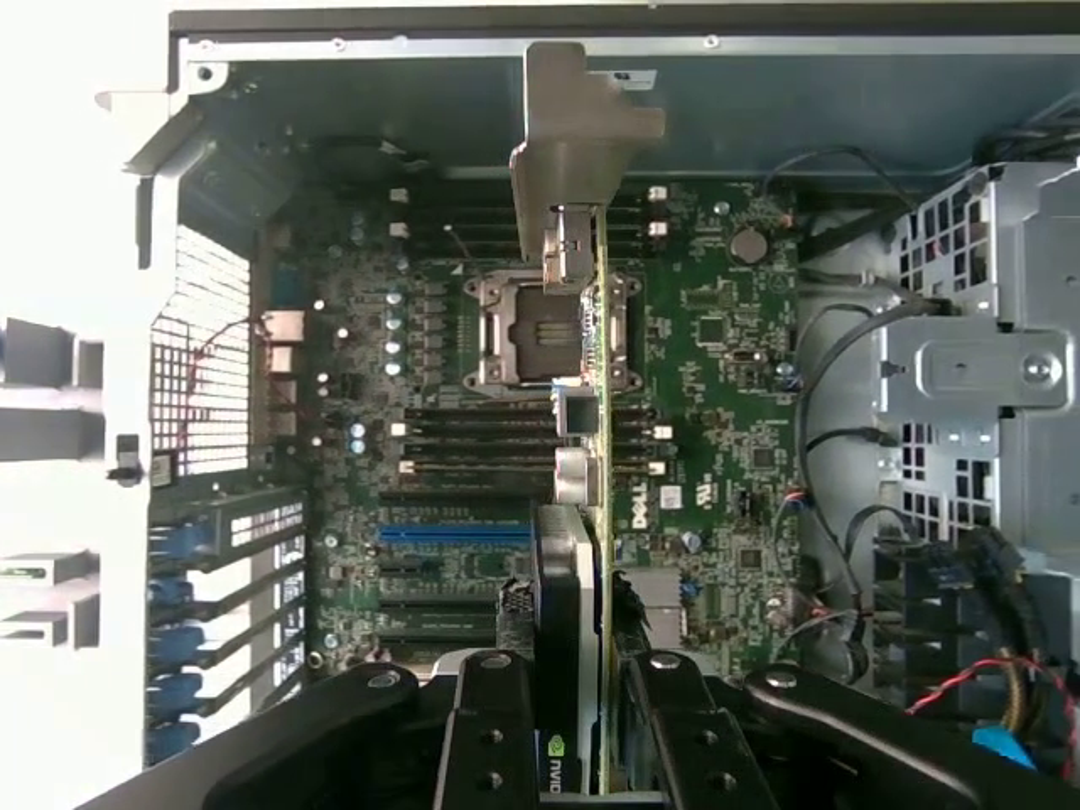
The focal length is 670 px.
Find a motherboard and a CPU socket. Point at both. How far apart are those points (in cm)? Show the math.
Motherboard: pixel (441, 346), depth ~ 38.5 cm
CPU socket: pixel (530, 328), depth ~ 38.6 cm
Difference across the image ~ 5.3 cm
Depth difference = 38.6 - 38.5 = 0.1 cm
Straight-line distance = sqrt(difference across the image**2 + depth difference**2) = sqrt(5.3**2 + 0.1**2) = 5.3 cm
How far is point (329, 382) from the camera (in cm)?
38.6
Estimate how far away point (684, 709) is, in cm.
9.0
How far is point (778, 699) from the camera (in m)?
0.095
